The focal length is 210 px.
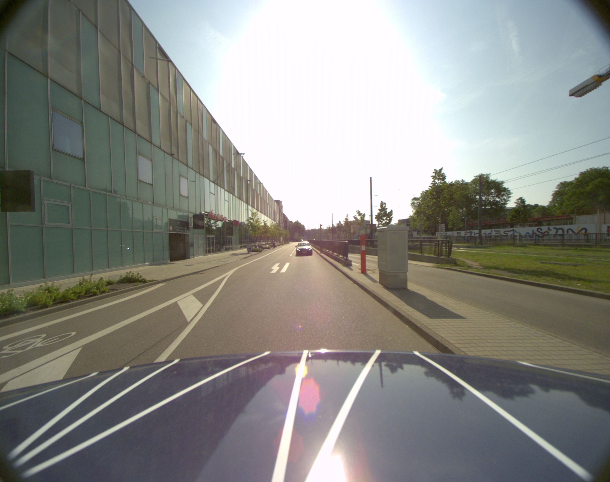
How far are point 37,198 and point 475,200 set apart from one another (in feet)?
280

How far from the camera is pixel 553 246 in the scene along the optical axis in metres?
20.5

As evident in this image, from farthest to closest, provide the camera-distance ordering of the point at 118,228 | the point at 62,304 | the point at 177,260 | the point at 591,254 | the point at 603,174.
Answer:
1. the point at 603,174
2. the point at 177,260
3. the point at 591,254
4. the point at 118,228
5. the point at 62,304

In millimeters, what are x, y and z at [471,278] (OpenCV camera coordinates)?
(6173, 1303, 8016)

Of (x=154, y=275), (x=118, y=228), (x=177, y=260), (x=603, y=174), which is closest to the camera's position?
(x=154, y=275)

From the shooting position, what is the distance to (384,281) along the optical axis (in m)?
6.30

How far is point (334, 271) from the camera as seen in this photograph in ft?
34.0

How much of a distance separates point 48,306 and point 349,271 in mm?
9660

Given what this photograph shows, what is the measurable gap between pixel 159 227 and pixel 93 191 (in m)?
5.43

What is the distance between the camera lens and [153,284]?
9216 mm

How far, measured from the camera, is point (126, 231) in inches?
535

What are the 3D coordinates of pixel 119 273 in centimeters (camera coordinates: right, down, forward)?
(-1080, 176, 1239)

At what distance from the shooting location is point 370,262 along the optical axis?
48.1 ft

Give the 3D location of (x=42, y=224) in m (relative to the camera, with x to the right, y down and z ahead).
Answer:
(-11.40, -0.82, 9.25)

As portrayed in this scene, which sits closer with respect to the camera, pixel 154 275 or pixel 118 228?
pixel 154 275

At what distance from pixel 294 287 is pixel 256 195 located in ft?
156

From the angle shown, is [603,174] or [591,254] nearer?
[591,254]

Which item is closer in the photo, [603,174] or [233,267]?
[233,267]

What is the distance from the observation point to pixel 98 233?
38.6 ft

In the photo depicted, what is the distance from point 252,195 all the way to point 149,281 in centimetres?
3985

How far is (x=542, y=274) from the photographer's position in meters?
7.82

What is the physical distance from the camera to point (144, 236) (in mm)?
15217

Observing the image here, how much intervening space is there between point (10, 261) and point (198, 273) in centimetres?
691
